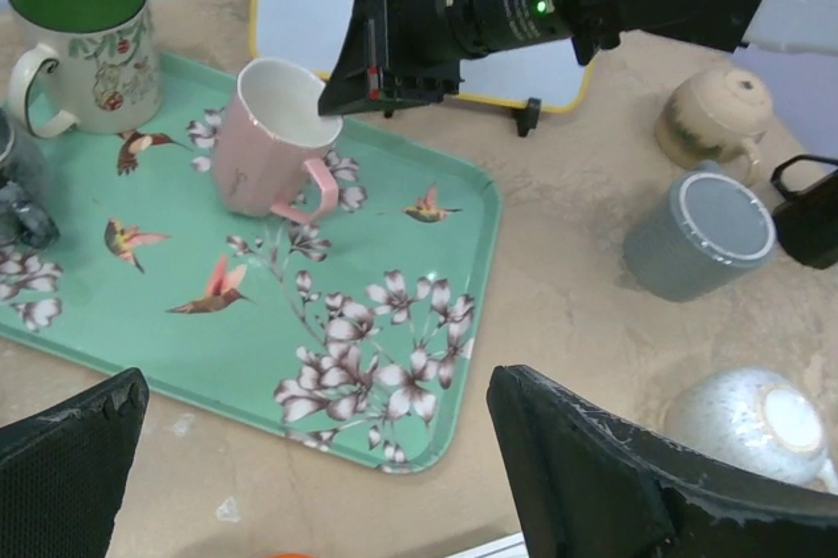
Q1. Which way, right or left, should you tell someone standing behind the camera and facing the same way to turn so the faceted pink mug is straight ahead?
A1. Left.

Q2. Would you agree or disagree with calling it a mistake to say the faceted pink mug is left of the gripper from the camera's view?
A2. Disagree.

